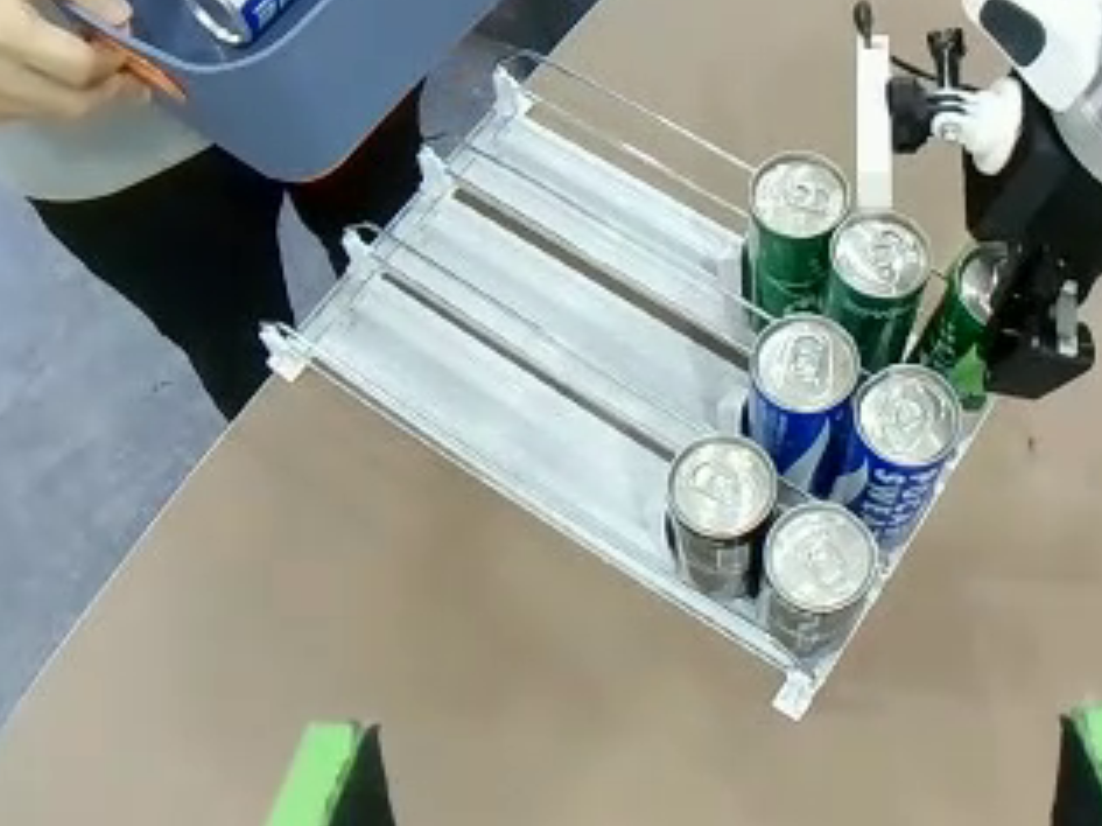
After rotating this photo by 180 degrees, is the blue-and-white can at (904,439) to the right or left of the black-and-silver can at (725,477)?
(A) right (B) left
Answer:
(B) left
If the picture were mirrored vertically, on which side of the black-and-silver can at (725,477) would the blue-and-white can at (904,439) show up, left or right?
(A) left (B) right
Answer:
(B) right
